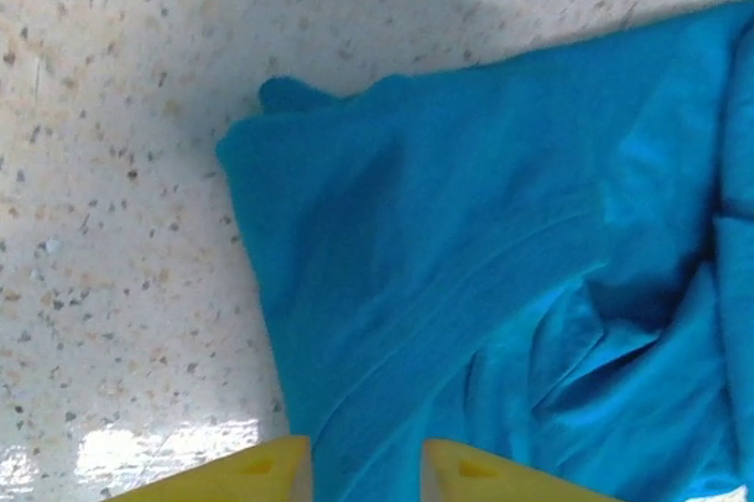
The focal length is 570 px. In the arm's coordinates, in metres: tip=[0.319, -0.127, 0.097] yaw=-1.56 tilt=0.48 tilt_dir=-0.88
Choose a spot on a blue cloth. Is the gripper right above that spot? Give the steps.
Blue cloth: pixel (548, 259)
Where the gripper would land: (284, 358)
Offset right in the picture ≈ 0.071 m
Offset up in the picture ≈ 0.022 m
Picture right, in the arm's axes = (cos(yaw), sin(yaw)) = (cos(-1.56), sin(-1.56)) = (0.011, -1.000)
Picture up, in the arm's axes = (-sin(yaw), cos(yaw)) = (1.000, 0.011)
Move = offset right × picture right + offset up × picture up = 0.071 × (0.011, -1.000) + 0.022 × (1.000, 0.011) = (0.023, -0.071) m
Goal = tip + move = (0.319, -0.127) + (0.023, -0.071) = (0.342, -0.198) m
Distance to move = √(0.023² + (-0.071)²) = 0.075 m
Lined up (within 0.02 m)? 0.075 ≥ 0.02, so no
